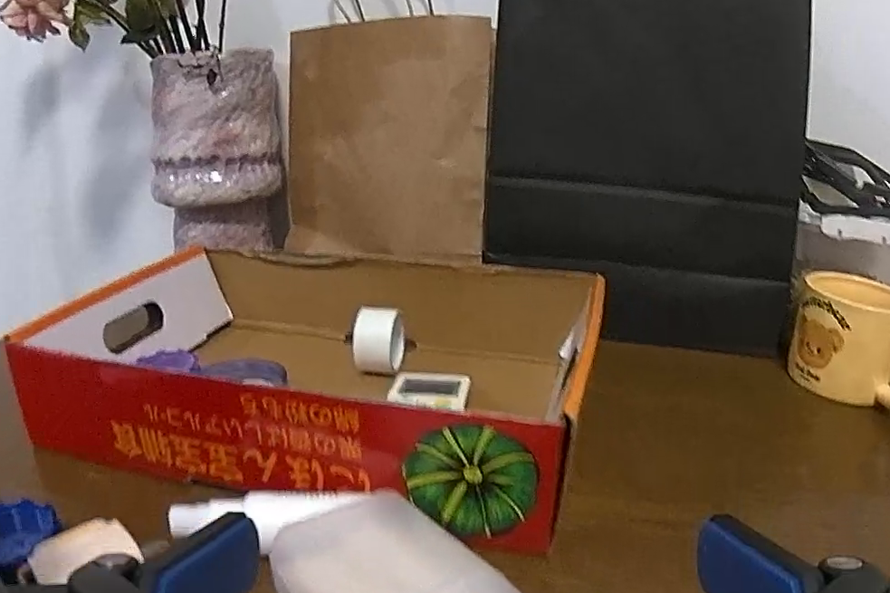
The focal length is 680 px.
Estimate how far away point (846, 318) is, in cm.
43.6
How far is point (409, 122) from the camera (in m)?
0.576
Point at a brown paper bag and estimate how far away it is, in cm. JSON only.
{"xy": [386, 100], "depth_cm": 57.7}
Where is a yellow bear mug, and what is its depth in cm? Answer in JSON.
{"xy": [858, 333], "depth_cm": 43.3}
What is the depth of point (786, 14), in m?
0.438
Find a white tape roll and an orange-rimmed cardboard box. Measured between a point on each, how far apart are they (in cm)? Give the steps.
White tape roll: pixel (380, 341), depth ≈ 45.0 cm
Orange-rimmed cardboard box: pixel (486, 468), depth ≈ 28.2 cm
Difference in the image plane ≈ 9.1 cm
Depth difference = 45.0 − 28.2 = 16.8 cm
Straight-line distance = √(difference in the image plane² + depth difference²) = √(9.1² + 16.8²) = 19.1 cm
